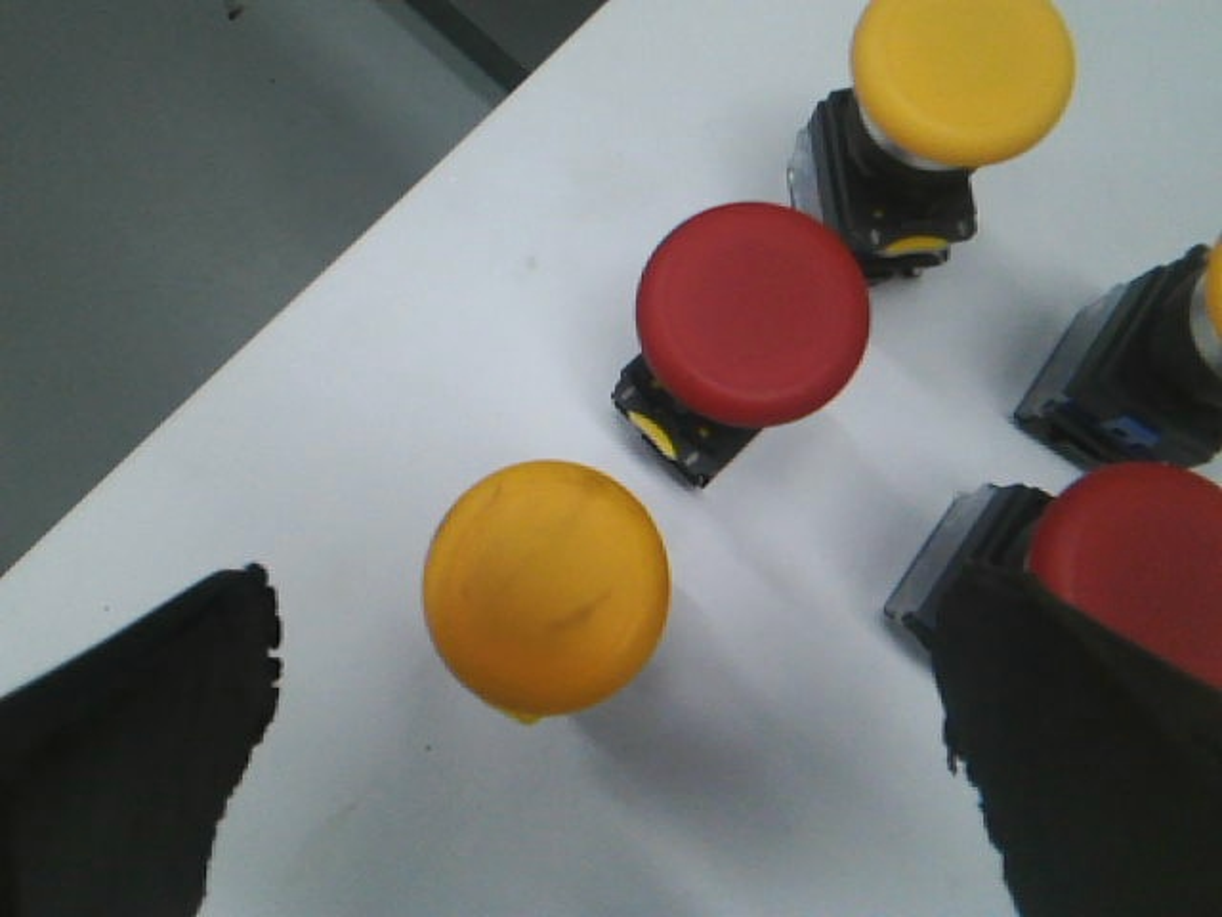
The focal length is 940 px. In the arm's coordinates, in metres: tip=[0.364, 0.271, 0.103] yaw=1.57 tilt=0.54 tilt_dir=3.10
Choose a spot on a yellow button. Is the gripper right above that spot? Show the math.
Yellow button: pixel (965, 81)
Going straight down, the gripper lands at: (599, 670)
Offset right in the picture ≈ 0.058 m
Offset up in the picture ≈ 0.098 m
Picture right, in the arm's axes = (cos(yaw), sin(yaw)) = (cos(1.57), sin(1.57)) = (0.001, 1.000)
Picture up, in the arm's axes = (-sin(yaw), cos(yaw)) = (-1.000, 0.001)
Move = offset right · picture right + offset up · picture up = 0.058 · (0.001, 1.000) + 0.098 · (-1.000, 0.001) = (-0.098, 0.058) m
New position = tip + move = (0.364, 0.271) + (-0.098, 0.058) = (0.266, 0.329) m
Distance to move = √((-0.098)² + 0.058²) = 0.114 m
Lined up (within 0.02 m)? 0.114 ≥ 0.02, so no
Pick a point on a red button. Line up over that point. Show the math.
Red button: pixel (753, 300)
Going straight down, the gripper lands at: (599, 670)
Offset right in the picture ≈ 0.022 m
Offset up in the picture ≈ 0.058 m
Picture right, in the arm's axes = (cos(yaw), sin(yaw)) = (cos(1.57), sin(1.57)) = (0.001, 1.000)
Picture up, in the arm's axes = (-sin(yaw), cos(yaw)) = (-1.000, 0.001)
Move = offset right · picture right + offset up · picture up = 0.022 · (0.001, 1.000) + 0.058 · (-1.000, 0.001) = (-0.058, 0.022) m
New position = tip + move = (0.364, 0.271) + (-0.058, 0.022) = (0.306, 0.293) m
Distance to move = √((-0.058)² + 0.022²) = 0.062 m
Lined up to begin with (within 0.02 m)? 0.062 ≥ 0.02, so no
